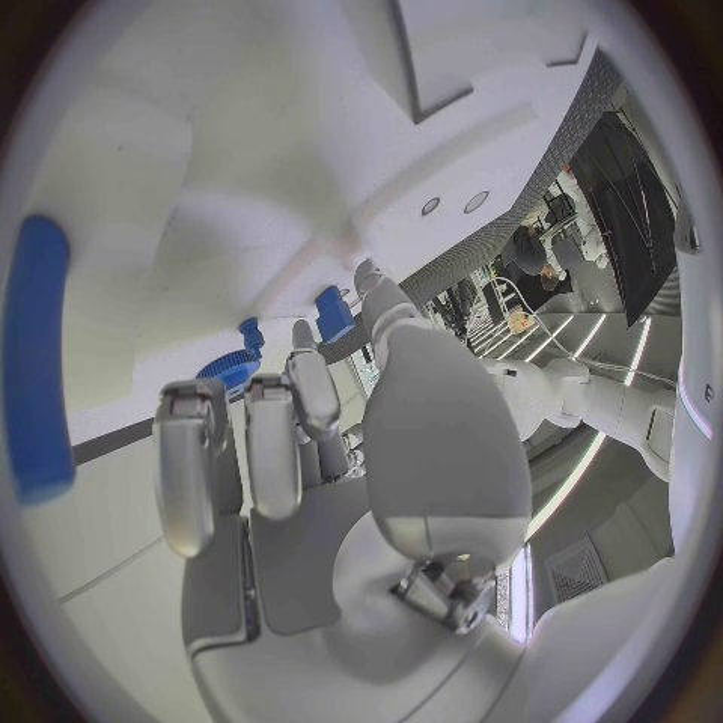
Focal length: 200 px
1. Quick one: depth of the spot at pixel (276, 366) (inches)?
about 10.9 inches
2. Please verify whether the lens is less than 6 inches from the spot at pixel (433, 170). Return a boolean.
true
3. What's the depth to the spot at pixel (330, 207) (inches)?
about 3.1 inches
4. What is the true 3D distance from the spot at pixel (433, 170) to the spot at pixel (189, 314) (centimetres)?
about 13.2 centimetres
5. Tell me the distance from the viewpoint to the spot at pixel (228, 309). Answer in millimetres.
about 100 millimetres
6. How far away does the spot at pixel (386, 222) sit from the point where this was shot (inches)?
about 3.9 inches
